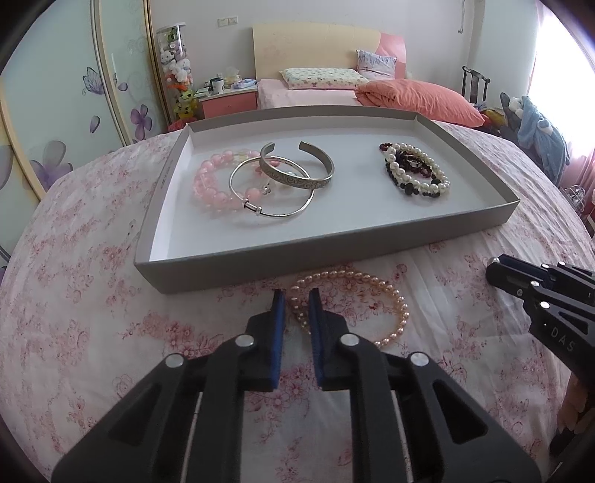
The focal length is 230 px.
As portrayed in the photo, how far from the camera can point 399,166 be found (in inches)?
8.28

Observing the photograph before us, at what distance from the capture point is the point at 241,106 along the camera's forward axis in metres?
1.54

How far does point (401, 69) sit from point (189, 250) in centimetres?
253.8

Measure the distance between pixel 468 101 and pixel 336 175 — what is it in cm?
269.3

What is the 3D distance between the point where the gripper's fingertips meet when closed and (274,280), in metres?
0.02

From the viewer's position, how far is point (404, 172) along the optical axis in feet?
0.64

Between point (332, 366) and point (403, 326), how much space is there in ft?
0.23

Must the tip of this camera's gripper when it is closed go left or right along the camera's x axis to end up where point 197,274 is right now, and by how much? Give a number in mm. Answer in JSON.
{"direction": "left", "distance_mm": 54}

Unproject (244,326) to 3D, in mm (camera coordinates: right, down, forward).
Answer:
(-29, 47, 118)

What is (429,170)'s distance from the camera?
204 mm

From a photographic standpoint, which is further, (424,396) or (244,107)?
(244,107)

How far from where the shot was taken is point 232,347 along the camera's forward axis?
0.07 m

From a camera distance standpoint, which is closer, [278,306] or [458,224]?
[278,306]

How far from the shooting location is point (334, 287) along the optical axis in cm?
13.4

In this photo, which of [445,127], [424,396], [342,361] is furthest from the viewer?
[445,127]

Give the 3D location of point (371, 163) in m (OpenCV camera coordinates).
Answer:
(0.077, -0.081, 0.217)

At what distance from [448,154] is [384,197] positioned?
151 mm

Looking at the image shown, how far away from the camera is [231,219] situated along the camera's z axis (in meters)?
0.17

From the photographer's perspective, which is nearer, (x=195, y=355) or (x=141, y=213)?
(x=195, y=355)

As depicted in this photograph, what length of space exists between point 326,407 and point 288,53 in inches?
85.78

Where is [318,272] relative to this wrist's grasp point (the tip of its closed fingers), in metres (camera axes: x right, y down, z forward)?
(0.014, -0.017, 0.008)

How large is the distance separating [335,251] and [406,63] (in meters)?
2.70

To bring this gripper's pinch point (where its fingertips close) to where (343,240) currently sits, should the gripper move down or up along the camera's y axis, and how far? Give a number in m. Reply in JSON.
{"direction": "up", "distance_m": 0.036}

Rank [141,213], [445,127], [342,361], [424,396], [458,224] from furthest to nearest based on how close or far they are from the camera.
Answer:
[445,127] → [141,213] → [458,224] → [342,361] → [424,396]

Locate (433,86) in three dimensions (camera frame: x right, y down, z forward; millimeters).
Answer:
(820, -936, 938)

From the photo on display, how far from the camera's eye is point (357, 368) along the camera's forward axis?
0.06 m

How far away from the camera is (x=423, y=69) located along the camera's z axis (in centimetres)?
170.0
